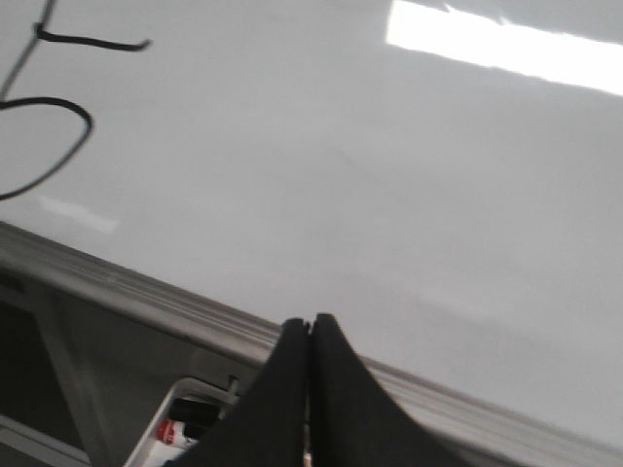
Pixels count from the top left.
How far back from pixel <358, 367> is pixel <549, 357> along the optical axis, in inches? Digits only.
3.8
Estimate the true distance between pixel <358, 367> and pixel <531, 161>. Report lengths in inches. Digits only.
5.5
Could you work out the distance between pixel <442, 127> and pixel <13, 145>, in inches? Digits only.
7.9
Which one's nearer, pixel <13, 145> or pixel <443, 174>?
pixel <443, 174>
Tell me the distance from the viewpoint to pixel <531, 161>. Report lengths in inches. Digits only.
7.5
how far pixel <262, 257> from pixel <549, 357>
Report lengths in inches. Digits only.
4.8
